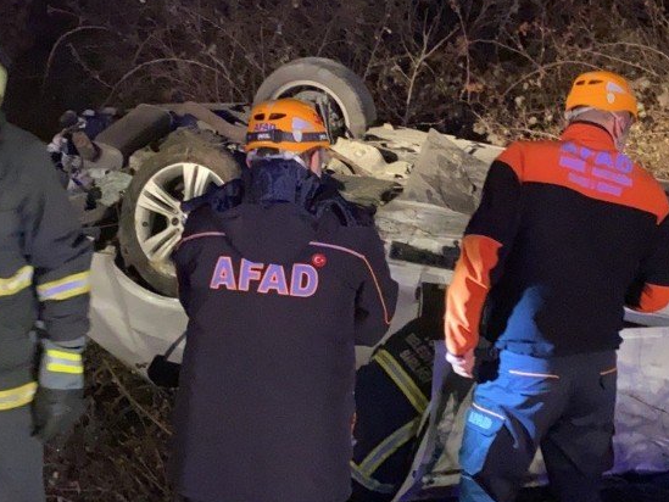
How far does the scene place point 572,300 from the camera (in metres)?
2.90

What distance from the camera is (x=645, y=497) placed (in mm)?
3701

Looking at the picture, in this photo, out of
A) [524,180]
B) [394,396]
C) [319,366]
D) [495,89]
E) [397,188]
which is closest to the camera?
[319,366]

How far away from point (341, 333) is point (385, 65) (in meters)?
5.57

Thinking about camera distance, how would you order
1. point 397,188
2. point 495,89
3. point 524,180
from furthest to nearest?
point 495,89, point 397,188, point 524,180

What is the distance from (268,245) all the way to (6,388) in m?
0.88

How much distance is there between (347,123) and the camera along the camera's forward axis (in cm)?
496

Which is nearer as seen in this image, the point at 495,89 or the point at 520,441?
the point at 520,441

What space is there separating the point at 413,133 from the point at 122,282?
1.86m

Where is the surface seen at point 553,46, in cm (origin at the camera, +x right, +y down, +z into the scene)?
(184, -171, 769)

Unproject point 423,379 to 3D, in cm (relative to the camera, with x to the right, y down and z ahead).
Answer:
(34, 48, 349)

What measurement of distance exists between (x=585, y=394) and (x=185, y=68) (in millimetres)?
5854

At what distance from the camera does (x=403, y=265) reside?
11.7 feet

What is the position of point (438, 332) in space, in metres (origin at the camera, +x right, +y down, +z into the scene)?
(0.40, 0.31, 3.52)

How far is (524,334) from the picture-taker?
115 inches

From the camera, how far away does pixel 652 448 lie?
132 inches

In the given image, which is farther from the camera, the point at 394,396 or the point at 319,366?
the point at 394,396

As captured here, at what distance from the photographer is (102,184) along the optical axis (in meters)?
4.59

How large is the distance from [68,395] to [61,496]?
146cm

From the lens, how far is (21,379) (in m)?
2.61

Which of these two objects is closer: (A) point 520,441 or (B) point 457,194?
(A) point 520,441

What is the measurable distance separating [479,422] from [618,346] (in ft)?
1.71

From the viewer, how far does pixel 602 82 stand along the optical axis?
3.06 meters
